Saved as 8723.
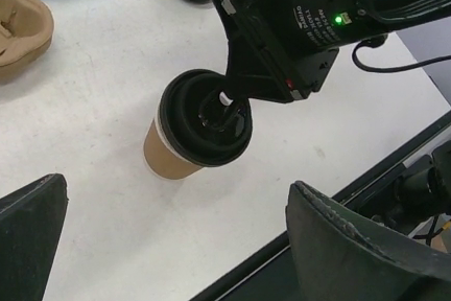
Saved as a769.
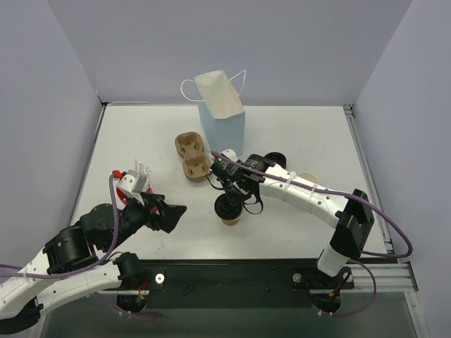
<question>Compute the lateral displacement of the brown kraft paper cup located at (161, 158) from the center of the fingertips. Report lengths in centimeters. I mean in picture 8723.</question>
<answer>Left 2.5 cm</answer>
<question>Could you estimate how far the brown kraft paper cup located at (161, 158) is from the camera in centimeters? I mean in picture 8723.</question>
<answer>41.5 cm</answer>
